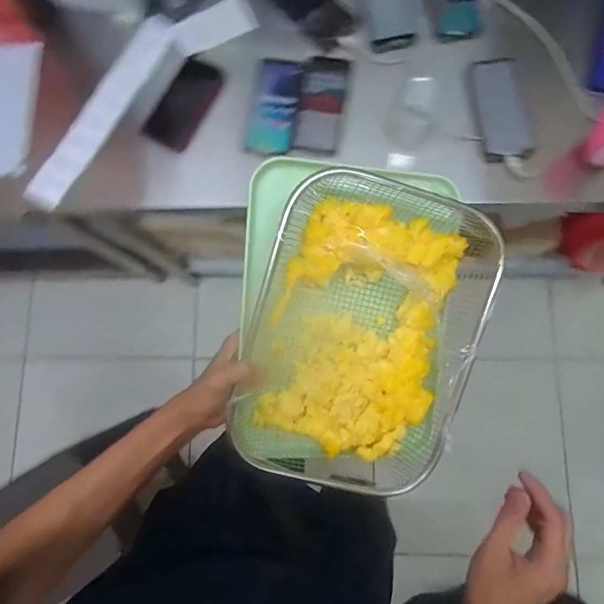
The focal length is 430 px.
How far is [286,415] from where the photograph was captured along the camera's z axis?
0.452m

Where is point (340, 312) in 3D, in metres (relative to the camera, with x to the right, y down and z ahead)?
(0.040, 0.011, 0.455)

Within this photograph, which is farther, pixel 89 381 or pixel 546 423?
pixel 89 381

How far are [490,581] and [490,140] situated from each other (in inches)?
24.72

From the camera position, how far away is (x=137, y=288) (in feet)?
5.360

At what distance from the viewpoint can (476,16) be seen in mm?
718

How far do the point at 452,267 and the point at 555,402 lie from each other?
1.330m

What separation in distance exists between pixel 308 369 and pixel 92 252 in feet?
4.268

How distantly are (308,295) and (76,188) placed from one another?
1.701 ft

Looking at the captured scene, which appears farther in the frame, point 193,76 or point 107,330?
point 107,330

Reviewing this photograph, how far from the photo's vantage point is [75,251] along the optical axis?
150.5cm

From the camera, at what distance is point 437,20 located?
73.3cm

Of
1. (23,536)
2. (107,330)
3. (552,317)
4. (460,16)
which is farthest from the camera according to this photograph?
(107,330)

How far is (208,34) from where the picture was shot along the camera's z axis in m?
0.751

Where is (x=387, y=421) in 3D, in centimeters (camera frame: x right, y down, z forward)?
(8.9, 12.5, 45.4)

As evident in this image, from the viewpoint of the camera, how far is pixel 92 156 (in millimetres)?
742

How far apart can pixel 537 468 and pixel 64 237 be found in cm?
181.3

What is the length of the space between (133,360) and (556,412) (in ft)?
5.103

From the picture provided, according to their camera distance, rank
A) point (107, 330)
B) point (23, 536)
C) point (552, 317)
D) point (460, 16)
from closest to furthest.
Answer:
point (23, 536)
point (460, 16)
point (552, 317)
point (107, 330)

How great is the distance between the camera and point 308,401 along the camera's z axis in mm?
460

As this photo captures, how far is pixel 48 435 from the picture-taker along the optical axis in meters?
1.652

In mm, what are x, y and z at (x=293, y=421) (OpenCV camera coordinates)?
(-9, 125, 454)

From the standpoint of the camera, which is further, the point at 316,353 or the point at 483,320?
the point at 316,353
